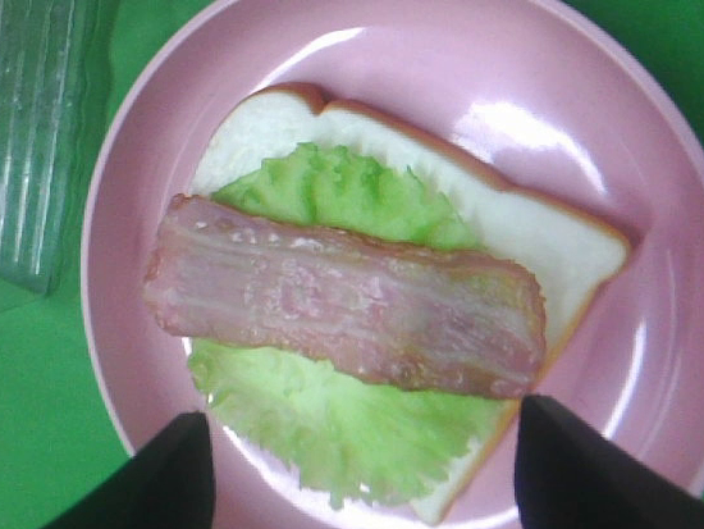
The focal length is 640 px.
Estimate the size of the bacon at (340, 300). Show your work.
True size: about 13.4 cm
Edge pixels: (150, 263), (545, 340)
Size in the image = sqrt((545 - 150)^2 + (340 - 263)^2) = 402 px
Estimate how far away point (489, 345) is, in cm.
18.0
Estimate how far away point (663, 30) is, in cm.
17.9
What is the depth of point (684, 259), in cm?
17.0
